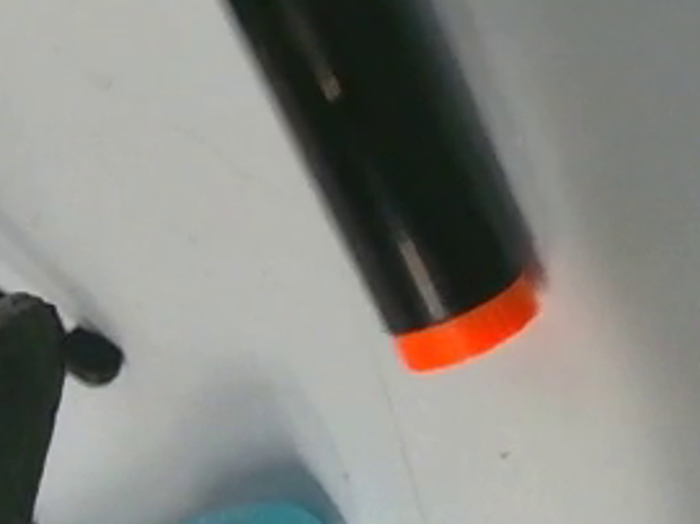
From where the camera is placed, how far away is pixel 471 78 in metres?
0.236

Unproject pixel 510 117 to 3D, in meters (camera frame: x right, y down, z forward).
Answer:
(0.034, -0.031, 0.234)

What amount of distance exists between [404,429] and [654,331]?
0.085 meters

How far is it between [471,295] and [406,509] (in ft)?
0.326

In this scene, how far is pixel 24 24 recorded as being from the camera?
337mm

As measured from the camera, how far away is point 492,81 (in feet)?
0.765

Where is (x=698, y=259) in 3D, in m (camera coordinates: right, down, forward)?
(0.069, -0.001, 0.218)

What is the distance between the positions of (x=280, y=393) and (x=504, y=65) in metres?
0.132

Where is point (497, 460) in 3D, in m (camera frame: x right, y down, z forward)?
(0.036, 0.049, 0.277)

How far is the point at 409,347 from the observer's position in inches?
9.30

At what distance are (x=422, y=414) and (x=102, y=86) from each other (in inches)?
5.20

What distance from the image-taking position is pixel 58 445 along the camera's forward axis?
1.387 feet

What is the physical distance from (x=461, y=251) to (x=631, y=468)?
67 millimetres

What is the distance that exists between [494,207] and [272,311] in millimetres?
96

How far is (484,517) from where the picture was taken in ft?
0.943

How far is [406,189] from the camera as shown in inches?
8.83

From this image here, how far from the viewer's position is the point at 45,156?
355 millimetres

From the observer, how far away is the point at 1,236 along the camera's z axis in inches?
15.41
